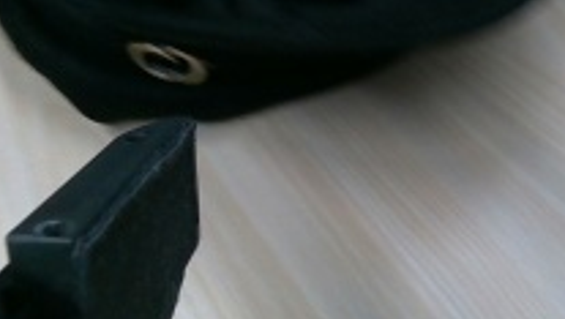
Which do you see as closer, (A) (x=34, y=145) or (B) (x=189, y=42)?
(B) (x=189, y=42)

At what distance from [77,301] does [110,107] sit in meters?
0.166

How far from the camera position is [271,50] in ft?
0.581

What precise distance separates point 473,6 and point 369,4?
57 millimetres

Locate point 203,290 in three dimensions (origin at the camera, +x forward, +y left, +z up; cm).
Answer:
(19.6, 2.4, -4.1)

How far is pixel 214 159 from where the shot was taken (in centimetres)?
22.0

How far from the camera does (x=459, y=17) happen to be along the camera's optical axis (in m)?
0.153

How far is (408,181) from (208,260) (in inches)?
2.80

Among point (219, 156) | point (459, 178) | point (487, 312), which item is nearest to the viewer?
point (487, 312)

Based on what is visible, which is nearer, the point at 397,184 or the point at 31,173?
the point at 397,184

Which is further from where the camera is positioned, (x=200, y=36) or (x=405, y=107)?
(x=405, y=107)

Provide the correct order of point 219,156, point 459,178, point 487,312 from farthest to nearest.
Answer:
1. point 219,156
2. point 459,178
3. point 487,312

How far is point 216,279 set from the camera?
19.7cm

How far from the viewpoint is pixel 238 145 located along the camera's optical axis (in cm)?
22.1

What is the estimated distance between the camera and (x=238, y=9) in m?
0.225

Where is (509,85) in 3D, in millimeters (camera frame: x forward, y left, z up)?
(215, -86, 28)

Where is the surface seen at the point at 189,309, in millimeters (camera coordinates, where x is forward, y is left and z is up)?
(193, 28, -46)

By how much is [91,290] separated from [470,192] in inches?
6.06

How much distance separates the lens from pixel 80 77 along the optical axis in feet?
0.721

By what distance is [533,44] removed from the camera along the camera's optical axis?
0.732 feet

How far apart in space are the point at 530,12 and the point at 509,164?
76mm

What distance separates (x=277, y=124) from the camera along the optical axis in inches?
8.82

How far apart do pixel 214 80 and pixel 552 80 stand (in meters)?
0.126
